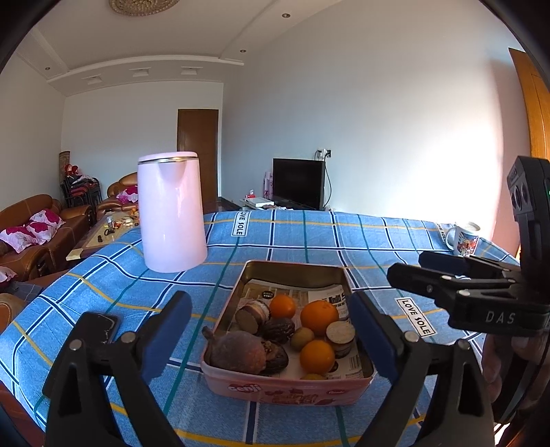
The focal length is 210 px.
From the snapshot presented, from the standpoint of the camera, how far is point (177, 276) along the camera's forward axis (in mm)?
345

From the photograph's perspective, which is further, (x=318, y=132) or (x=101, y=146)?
(x=101, y=146)

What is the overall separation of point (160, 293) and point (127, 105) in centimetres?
440.6

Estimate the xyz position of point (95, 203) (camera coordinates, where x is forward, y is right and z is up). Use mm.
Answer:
(2725, -3048, 560)

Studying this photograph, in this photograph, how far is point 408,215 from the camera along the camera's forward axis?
1219mm

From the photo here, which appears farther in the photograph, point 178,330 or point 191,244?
point 191,244

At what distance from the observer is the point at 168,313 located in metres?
0.085

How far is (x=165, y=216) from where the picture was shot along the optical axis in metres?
0.332

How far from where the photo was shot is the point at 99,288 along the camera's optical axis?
0.255 metres

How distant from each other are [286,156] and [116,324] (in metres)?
2.387

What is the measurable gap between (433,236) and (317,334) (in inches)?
20.92

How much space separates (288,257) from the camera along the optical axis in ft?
1.417

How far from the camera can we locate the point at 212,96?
3.670m

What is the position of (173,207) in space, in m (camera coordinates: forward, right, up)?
(0.334, -0.164, 0.048)

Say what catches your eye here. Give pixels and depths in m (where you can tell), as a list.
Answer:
- brownish pomegranate [237, 352]: 0.149 m
- pink kettle [172, 213]: 0.335 m
- pink tin box [285, 390]: 0.135 m
- mug [464, 239]
- blue checked tablecloth [309, 237]: 0.491 m
- black phone [103, 327]: 0.191 m

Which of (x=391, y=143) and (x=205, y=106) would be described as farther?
(x=205, y=106)

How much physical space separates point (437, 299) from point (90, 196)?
4.084 m

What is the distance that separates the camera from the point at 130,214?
1.761 metres
